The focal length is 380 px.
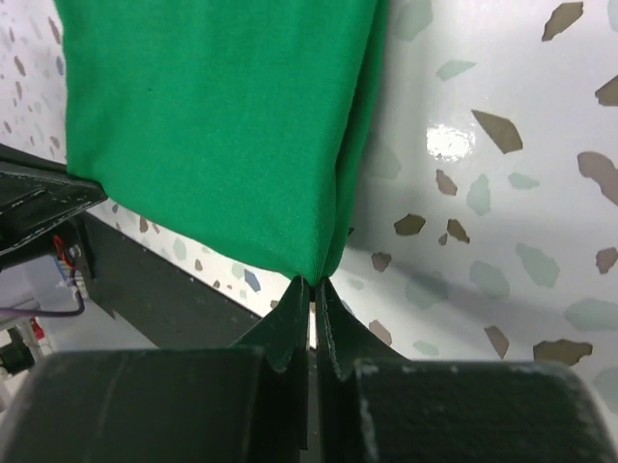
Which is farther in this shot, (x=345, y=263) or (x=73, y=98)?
(x=73, y=98)

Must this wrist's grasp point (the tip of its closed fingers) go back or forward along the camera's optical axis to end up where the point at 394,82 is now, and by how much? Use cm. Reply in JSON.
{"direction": "back", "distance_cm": 1.8}

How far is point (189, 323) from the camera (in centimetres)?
30.6

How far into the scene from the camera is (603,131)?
0.328 feet

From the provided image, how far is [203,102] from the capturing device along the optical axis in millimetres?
180

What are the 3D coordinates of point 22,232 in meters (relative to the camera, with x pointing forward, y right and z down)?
(0.259, -0.203, -0.003)

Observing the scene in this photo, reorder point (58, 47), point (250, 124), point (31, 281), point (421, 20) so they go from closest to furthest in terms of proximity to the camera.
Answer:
point (421, 20) < point (250, 124) < point (58, 47) < point (31, 281)

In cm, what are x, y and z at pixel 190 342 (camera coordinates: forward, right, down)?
(31.6, -10.5, 8.8)

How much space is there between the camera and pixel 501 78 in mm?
110

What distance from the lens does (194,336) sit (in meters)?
0.308

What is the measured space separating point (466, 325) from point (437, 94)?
8.7 cm

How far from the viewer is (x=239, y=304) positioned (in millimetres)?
253

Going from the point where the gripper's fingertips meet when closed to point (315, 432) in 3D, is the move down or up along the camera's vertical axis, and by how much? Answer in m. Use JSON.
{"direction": "down", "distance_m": 0.032}

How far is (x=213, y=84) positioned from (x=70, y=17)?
13.8cm

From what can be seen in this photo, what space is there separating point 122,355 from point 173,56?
192 mm

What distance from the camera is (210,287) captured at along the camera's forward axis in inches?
10.58

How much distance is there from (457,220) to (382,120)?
45 millimetres

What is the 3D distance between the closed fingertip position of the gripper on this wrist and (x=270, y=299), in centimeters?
8.5

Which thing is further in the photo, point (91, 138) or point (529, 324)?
point (91, 138)

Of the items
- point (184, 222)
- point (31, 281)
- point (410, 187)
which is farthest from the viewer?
point (31, 281)

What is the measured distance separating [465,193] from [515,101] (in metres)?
0.032

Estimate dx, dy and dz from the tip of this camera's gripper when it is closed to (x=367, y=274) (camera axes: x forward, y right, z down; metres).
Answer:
(0.022, 0.024, -0.001)

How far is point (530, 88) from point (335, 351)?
92 mm

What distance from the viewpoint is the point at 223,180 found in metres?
0.183

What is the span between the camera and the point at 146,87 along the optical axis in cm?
20.9

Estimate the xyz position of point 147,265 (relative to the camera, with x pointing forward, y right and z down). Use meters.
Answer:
(0.321, -0.144, 0.024)

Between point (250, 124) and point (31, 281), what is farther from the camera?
point (31, 281)
